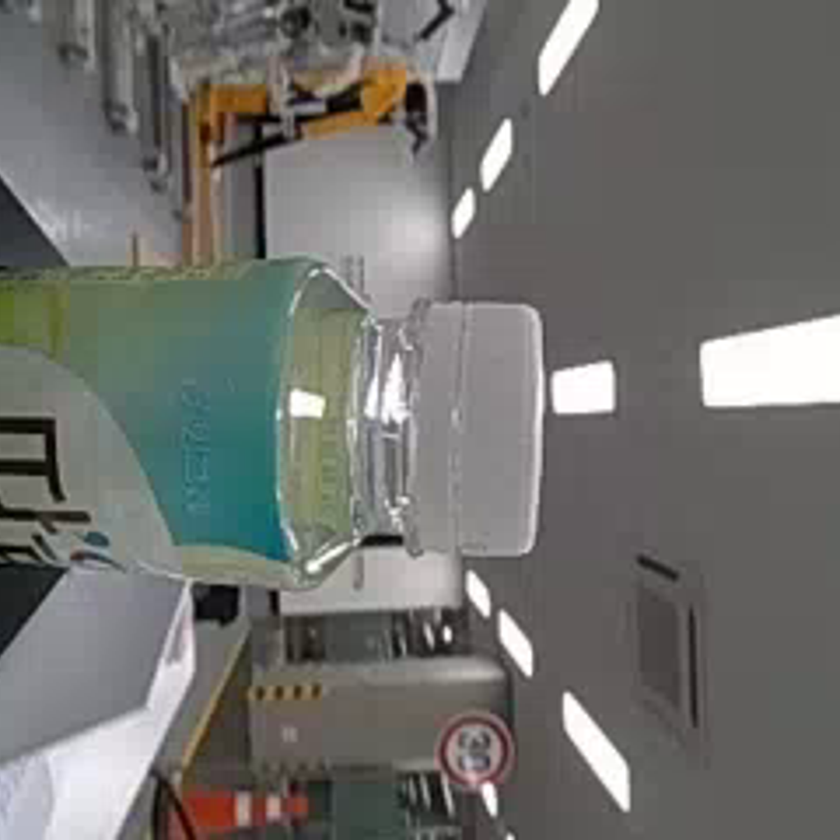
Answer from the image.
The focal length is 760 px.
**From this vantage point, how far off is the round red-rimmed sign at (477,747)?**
Approximately 176.3 in.

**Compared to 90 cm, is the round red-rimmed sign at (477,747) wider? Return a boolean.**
false

